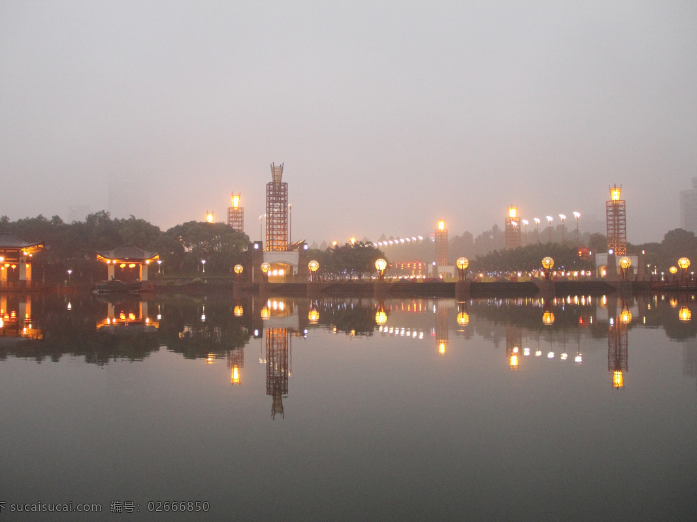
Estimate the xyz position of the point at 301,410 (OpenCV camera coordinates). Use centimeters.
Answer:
(-60, 192, 724)

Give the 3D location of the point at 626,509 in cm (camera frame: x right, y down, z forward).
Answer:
(223, 200, 456)

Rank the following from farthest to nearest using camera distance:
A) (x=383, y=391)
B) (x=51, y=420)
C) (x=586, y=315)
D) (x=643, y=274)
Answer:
(x=643, y=274)
(x=586, y=315)
(x=383, y=391)
(x=51, y=420)

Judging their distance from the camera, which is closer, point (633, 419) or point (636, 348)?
point (633, 419)

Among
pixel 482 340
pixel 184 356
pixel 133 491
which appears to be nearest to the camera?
pixel 133 491

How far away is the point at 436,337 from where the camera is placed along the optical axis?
14917 millimetres

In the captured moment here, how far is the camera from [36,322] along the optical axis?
18.7 m

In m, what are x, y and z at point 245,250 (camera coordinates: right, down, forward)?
(-11.89, -1.16, 65.50)

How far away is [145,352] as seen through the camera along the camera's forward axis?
12.0 meters

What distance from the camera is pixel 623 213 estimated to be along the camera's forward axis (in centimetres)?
5841

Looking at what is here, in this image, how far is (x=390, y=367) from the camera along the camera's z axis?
10361 mm

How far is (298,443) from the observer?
5994 millimetres

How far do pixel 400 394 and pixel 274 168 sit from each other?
59.8 meters

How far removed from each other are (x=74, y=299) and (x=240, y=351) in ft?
84.1

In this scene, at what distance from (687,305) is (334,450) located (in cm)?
2641

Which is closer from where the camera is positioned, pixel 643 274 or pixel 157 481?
pixel 157 481

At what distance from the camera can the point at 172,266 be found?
64.0 m

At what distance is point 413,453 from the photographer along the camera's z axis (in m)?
5.72

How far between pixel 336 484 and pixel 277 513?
681mm

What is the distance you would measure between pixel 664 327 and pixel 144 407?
50.2 feet

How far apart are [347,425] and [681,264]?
49067 mm

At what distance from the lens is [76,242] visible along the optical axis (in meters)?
58.3

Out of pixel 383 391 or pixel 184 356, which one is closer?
pixel 383 391
